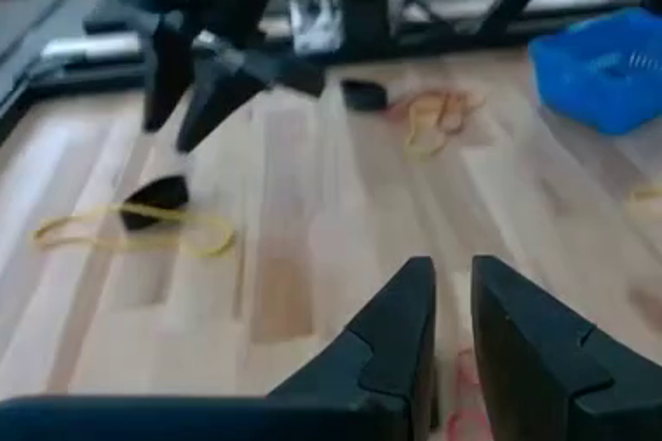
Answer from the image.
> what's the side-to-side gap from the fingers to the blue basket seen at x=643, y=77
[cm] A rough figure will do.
18 centimetres right
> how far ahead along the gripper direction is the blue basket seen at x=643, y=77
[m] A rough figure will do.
Roughly 0.37 metres
